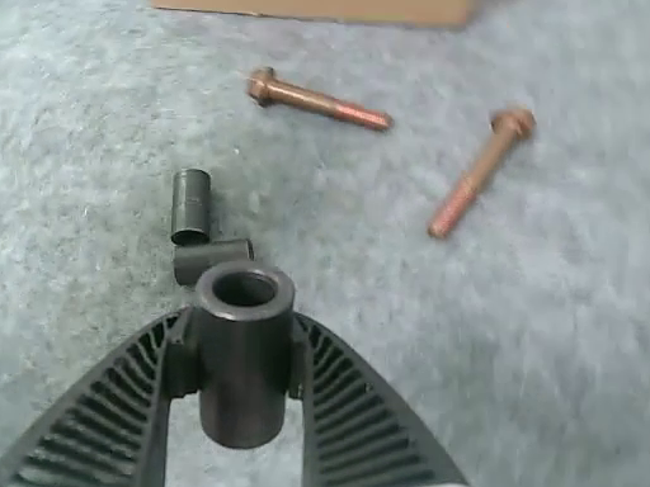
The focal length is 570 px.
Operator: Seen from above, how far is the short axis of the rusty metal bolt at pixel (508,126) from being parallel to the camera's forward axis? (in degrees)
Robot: 50 degrees
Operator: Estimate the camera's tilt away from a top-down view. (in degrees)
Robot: 27 degrees
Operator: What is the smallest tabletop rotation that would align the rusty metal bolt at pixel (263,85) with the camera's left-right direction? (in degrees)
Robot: 24 degrees
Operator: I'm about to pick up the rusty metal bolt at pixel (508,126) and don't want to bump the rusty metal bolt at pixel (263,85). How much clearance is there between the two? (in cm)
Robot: 4.3 centimeters
